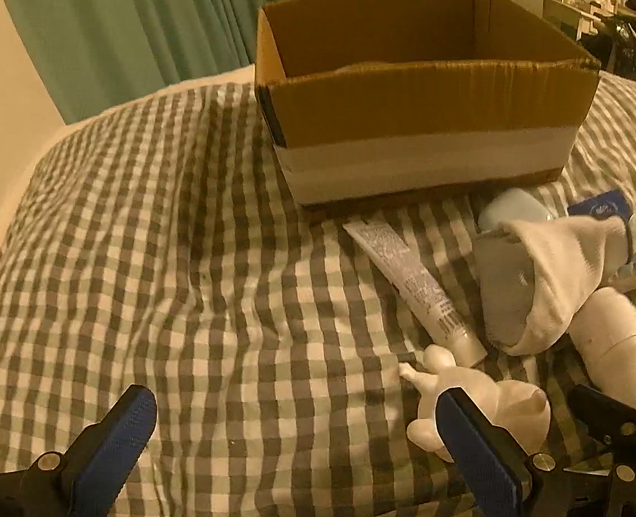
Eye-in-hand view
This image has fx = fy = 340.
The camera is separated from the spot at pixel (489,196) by 22.1cm.
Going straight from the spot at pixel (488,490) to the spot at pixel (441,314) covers 11.1cm.
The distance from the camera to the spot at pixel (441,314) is 16.8cm.
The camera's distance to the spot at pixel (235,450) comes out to 15.0cm.
